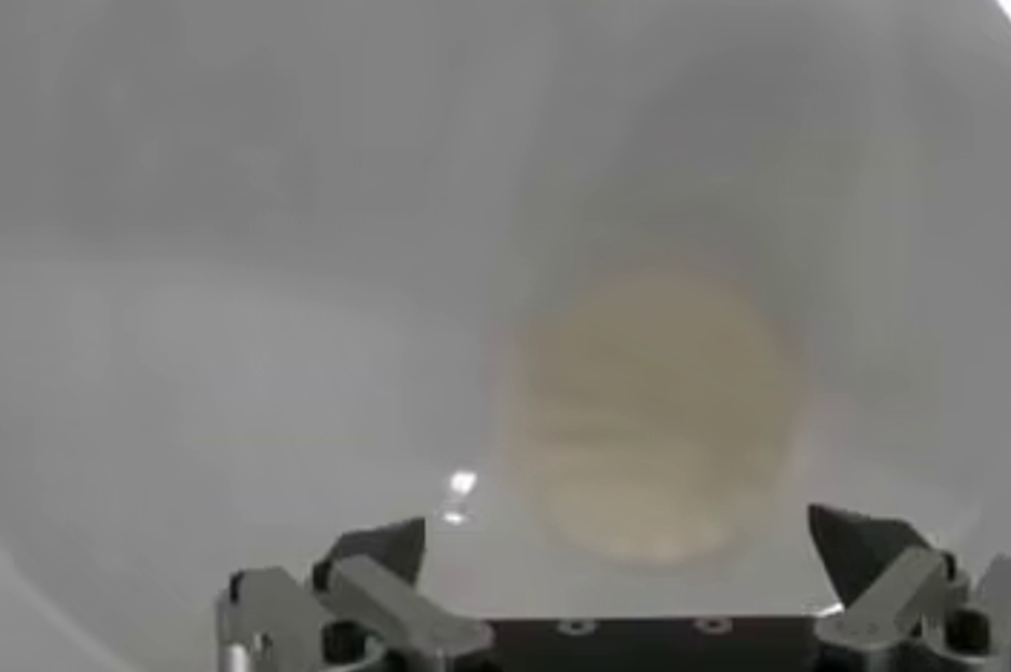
Query: Jaw opening for the baozi?
Result: about 8 cm
Query: How far does the camera sit from the baozi?
Result: about 27 cm
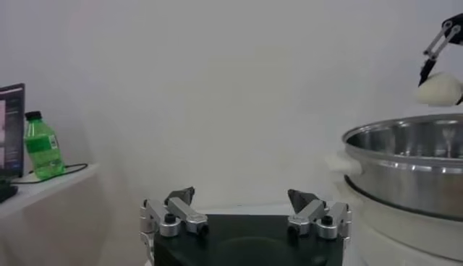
Query: How far does the camera sit from the green bottle?
Result: about 59 cm
